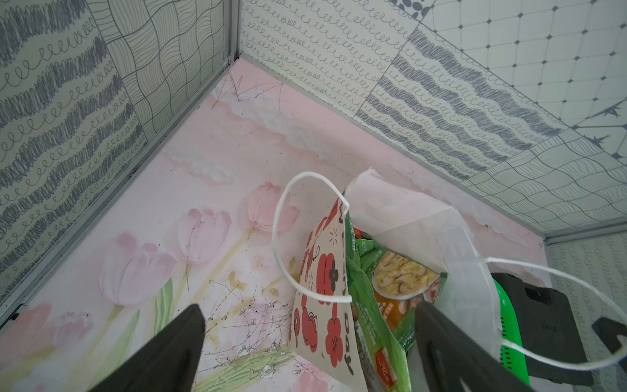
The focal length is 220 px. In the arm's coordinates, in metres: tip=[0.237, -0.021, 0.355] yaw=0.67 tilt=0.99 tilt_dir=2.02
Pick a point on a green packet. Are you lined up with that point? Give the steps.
Green packet: at (382, 370)
Going straight down, the gripper lands at: (246, 315)
Error right in the image ≈ 0.099 m
Error up in the image ≈ -0.040 m
Image right, in the arm's axes = (cos(yaw), sin(yaw)) = (cos(0.67), sin(0.67)) = (0.784, 0.621)
Image up, in the arm's axes = (-sin(yaw), cos(yaw)) = (-0.621, 0.784)
Move = error right × image right + error up × image up = 0.099 × (0.784, 0.621) + (-0.040) × (-0.621, 0.784) = (0.102, 0.030) m
Goal = tip + move = (0.237, -0.021) + (0.102, 0.030) = (0.339, 0.009) m
Distance to move = √(0.102² + 0.030²) = 0.106 m
Lined up (within 0.02 m)? 0.106 ≥ 0.02, so no
